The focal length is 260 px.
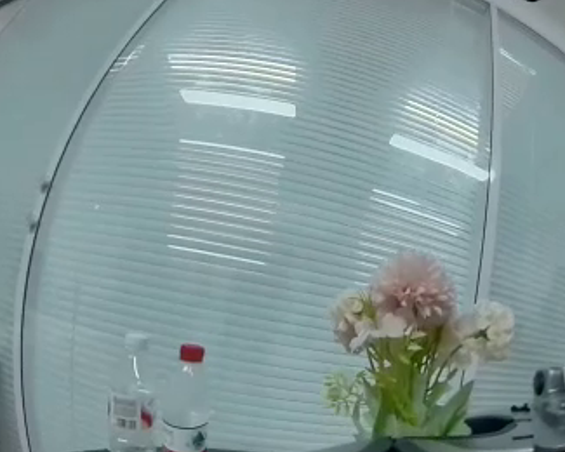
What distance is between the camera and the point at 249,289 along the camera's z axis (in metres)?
0.557

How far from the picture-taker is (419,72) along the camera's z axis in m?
0.703

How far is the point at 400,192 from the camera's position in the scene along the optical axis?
0.592 metres

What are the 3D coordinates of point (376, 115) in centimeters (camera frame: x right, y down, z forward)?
(21.7, -29.3, 65.9)

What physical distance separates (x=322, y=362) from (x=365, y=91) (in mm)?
685

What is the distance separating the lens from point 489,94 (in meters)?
0.668

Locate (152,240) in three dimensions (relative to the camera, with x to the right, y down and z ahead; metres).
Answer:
(-0.285, 0.021, 0.607)

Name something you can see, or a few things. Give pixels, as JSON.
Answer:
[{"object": "flowers", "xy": [416, 324]}]

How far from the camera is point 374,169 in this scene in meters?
0.614

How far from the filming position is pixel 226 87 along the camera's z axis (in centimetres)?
71.1

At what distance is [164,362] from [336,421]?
1.286ft

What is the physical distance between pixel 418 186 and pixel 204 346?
0.601 m

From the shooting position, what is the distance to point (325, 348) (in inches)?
19.87

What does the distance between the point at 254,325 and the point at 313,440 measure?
0.928 feet

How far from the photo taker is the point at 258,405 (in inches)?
19.05

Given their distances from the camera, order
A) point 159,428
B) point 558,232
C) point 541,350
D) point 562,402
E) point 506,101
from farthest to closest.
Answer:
point 506,101 → point 558,232 → point 541,350 → point 159,428 → point 562,402

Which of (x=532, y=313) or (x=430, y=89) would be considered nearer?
(x=532, y=313)

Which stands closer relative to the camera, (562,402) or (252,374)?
(562,402)
